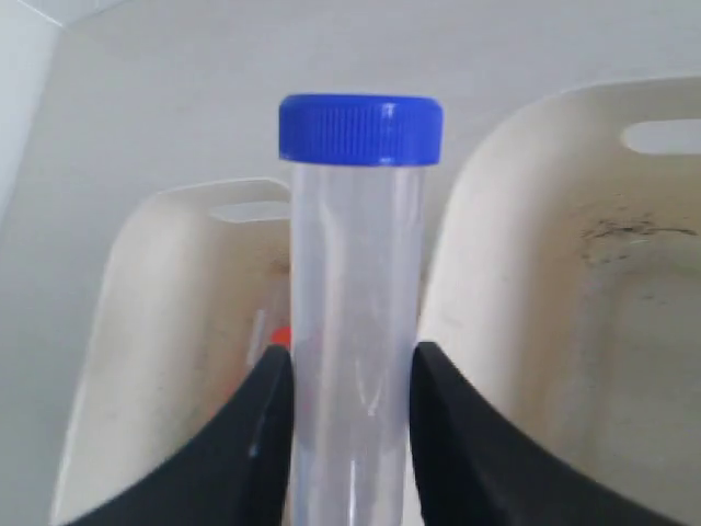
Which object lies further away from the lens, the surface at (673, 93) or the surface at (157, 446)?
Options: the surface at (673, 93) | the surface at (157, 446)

the surface at (157, 446)

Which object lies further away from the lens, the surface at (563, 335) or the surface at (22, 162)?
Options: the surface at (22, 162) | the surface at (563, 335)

the surface at (22, 162)

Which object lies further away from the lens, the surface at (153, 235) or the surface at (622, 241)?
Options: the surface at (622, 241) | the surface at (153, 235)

the surface at (153, 235)

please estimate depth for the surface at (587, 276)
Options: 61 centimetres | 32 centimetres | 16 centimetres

32 centimetres

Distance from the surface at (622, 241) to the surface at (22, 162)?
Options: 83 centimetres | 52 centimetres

83 centimetres

